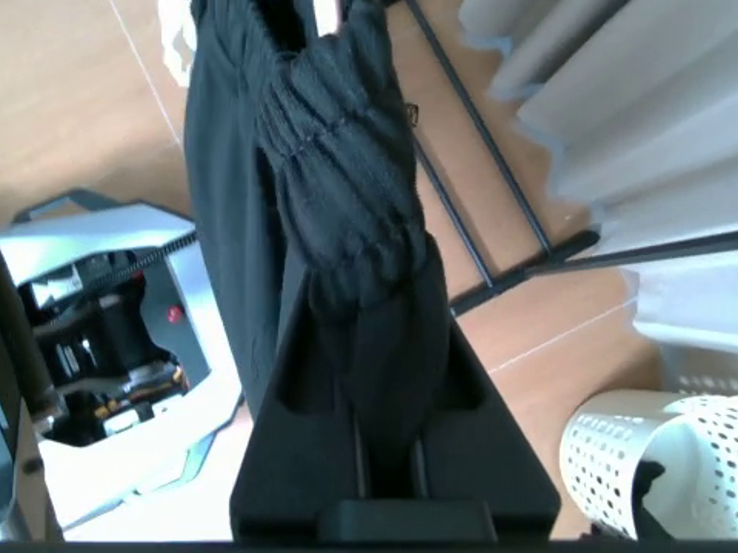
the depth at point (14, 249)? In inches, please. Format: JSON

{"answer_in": 34.5}

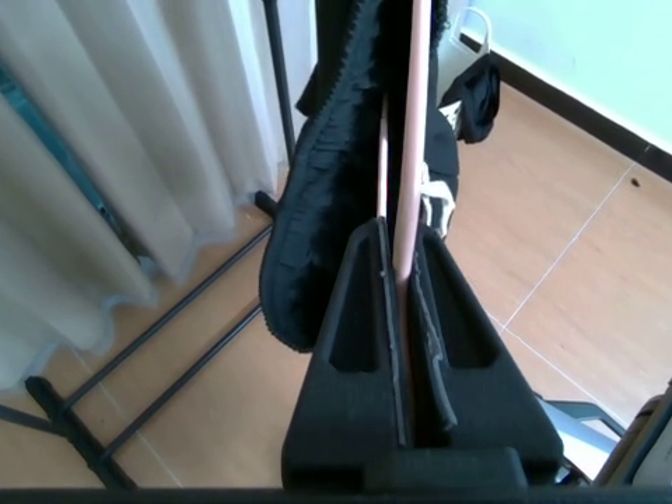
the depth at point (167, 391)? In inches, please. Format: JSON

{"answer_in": 45.6}

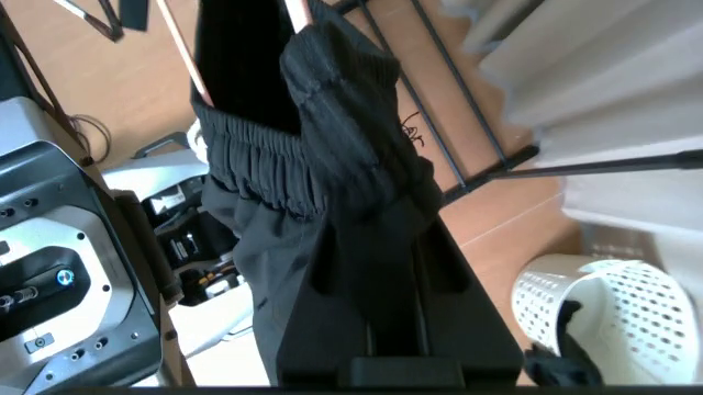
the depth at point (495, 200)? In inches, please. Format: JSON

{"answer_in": 49.4}

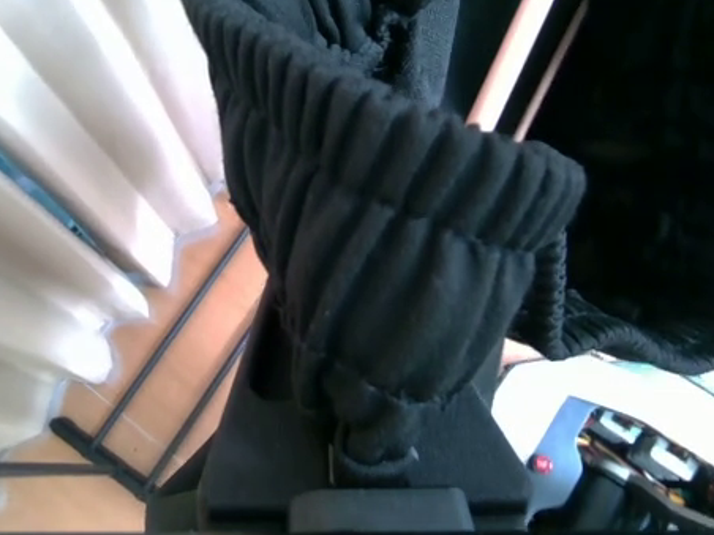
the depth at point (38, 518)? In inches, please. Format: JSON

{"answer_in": 43.5}

